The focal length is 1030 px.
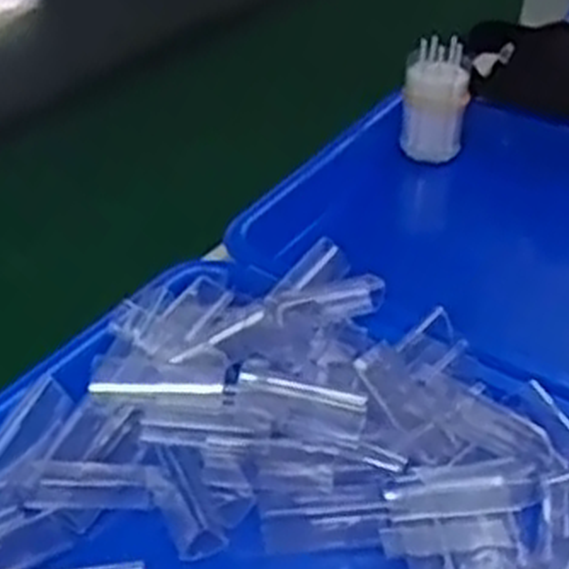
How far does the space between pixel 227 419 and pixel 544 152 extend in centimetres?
34.1

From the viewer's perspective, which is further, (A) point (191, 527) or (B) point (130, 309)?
(B) point (130, 309)

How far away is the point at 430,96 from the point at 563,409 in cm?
27.2

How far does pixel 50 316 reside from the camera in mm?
1985

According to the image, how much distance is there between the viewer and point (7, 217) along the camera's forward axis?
1.88 meters

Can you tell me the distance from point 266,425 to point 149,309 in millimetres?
90

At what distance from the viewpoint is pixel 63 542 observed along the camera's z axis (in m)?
0.41

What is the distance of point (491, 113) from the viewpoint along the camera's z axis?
2.241ft

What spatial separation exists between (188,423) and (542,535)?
0.15 metres

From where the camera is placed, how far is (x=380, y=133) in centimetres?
67.8

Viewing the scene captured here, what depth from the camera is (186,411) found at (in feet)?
1.40

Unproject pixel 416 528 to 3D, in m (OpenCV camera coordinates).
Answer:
(0.053, 0.098, 0.403)

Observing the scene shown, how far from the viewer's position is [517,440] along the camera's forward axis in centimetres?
41.9

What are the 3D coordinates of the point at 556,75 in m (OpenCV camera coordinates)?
(0.186, -0.142, 0.711)

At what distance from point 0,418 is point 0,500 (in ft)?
0.13

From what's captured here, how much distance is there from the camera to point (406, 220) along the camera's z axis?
68.7 cm

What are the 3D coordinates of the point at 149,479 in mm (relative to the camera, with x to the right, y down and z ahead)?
(-56, 81, 427)

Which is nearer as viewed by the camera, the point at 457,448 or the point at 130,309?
the point at 457,448

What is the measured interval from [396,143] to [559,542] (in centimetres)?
33.9

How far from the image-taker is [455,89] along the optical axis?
25.52 inches
